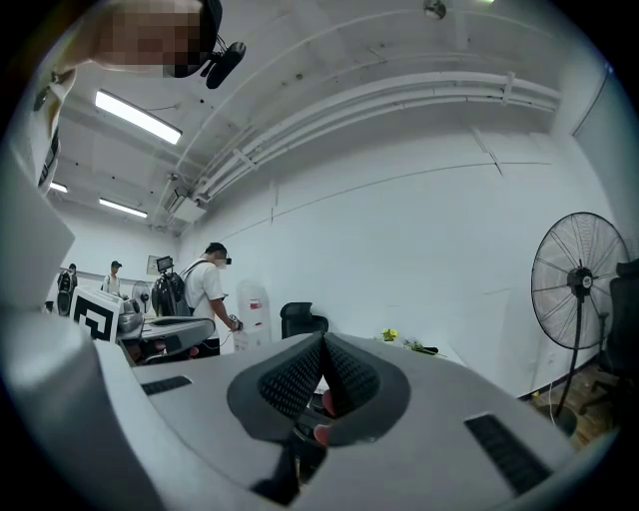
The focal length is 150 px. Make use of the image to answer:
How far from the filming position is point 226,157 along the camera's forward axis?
2521 mm

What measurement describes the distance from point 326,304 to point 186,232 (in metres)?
6.08

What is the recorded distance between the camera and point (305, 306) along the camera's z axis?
1.53 meters

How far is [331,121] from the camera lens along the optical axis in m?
1.61

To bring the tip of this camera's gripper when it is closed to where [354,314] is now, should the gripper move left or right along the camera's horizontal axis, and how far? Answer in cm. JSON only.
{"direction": "right", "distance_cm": 34.9}

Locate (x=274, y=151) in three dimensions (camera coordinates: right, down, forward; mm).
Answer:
(-771, -1682, 2083)

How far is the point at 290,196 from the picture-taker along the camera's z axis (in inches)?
91.65

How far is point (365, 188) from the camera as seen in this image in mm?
1784

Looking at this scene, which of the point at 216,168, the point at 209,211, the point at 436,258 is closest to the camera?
the point at 436,258

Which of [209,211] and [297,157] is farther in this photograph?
[209,211]

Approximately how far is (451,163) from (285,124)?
86.91 inches

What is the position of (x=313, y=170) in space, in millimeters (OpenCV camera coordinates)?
(-148, -1396, 2264)

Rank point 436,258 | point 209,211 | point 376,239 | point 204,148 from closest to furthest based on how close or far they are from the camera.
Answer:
point 436,258 < point 376,239 < point 204,148 < point 209,211

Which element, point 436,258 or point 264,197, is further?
point 264,197

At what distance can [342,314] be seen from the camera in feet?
5.08

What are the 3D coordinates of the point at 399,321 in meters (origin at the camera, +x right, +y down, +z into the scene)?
(0.743, 0.633, 1.283)

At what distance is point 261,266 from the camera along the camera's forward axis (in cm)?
225.2

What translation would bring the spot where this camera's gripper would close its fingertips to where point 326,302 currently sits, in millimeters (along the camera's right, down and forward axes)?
(62, 482, 1555)

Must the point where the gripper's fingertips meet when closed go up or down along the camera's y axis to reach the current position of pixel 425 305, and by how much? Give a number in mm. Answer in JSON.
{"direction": "down", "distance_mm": 417}

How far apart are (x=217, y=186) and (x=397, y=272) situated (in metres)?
3.68

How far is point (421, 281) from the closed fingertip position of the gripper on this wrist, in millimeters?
1527

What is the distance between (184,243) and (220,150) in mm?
3876

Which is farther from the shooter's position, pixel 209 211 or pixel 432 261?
pixel 209 211

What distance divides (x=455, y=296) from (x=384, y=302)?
0.68 m

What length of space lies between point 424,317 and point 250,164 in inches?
128.09

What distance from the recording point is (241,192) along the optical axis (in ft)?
10.16

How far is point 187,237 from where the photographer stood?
4.34 meters
